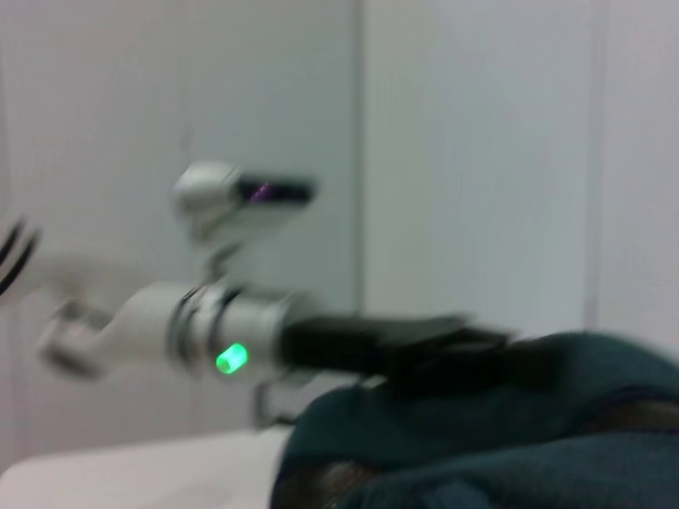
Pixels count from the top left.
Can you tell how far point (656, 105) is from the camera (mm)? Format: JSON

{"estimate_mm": 535}

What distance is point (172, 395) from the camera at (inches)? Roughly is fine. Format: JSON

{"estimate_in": 51}

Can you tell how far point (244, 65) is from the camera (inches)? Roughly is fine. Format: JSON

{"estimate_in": 46}

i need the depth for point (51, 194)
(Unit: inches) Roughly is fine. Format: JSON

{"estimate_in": 45}

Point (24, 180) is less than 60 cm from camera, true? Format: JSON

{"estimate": false}

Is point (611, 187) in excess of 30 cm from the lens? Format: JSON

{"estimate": true}

